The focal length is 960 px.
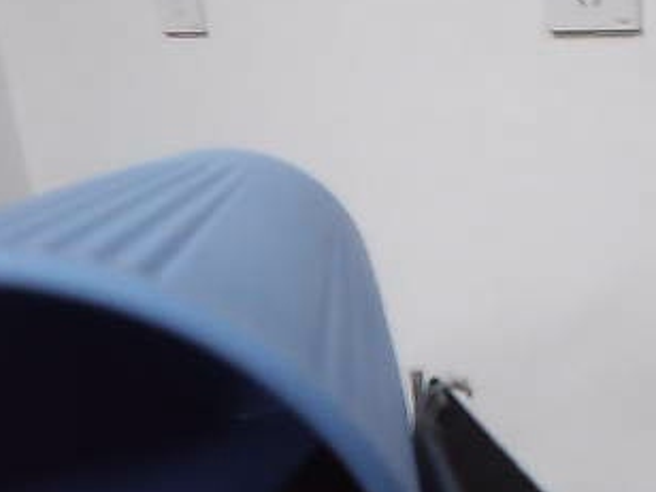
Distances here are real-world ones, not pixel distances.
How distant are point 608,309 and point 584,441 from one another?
0.14 m

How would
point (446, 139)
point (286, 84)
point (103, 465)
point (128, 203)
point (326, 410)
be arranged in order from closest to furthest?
point (326, 410), point (128, 203), point (103, 465), point (446, 139), point (286, 84)

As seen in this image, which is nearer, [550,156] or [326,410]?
[326,410]

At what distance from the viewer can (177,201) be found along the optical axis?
0.17 m

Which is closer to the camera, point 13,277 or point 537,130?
point 13,277

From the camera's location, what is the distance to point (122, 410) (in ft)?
0.62

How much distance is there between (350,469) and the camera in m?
0.10

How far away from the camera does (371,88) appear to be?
3.135ft

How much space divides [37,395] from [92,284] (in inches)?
3.49

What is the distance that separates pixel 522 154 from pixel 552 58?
0.09m

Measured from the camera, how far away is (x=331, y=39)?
0.97 metres

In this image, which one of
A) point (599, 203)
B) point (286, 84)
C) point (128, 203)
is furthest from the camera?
point (286, 84)

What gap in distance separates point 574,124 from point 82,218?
740mm

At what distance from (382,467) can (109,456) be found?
101 mm

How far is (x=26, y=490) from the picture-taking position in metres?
0.17

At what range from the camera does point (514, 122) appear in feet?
2.83

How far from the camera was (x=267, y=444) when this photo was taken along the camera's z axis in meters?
0.19

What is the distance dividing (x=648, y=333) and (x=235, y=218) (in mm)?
727

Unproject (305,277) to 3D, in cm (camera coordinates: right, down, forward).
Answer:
(-0.4, 0.5, 16.4)

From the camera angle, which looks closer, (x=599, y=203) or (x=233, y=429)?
(x=233, y=429)

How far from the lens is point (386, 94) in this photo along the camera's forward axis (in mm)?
946

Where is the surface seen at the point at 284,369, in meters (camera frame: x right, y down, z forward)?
(-0.004, 0.012, 0.095)

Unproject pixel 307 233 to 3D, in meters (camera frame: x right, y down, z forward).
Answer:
(-0.004, -0.003, 0.213)
